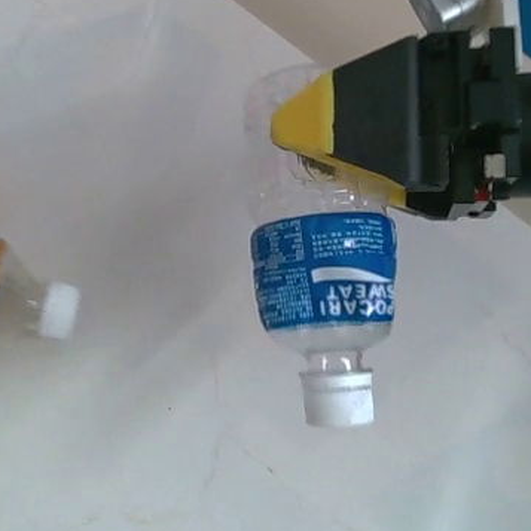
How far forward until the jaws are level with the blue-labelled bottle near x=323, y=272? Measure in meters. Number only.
0.139

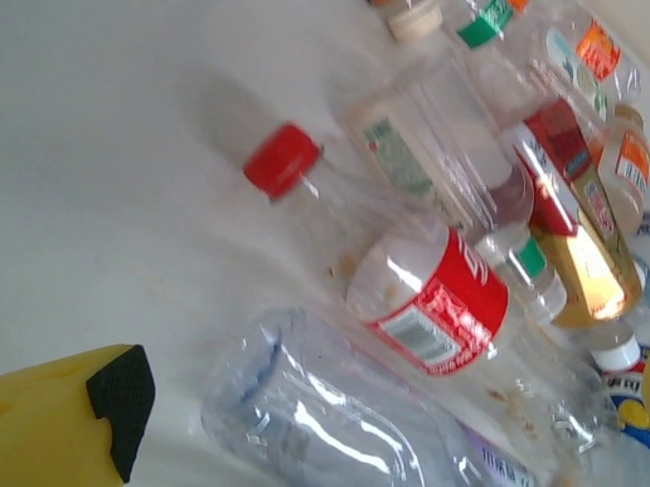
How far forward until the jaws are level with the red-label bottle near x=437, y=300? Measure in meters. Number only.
0.094

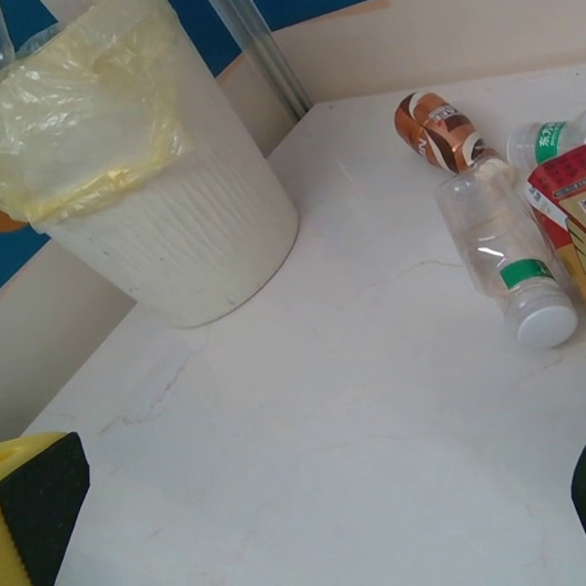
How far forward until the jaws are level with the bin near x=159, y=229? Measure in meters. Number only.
0.370

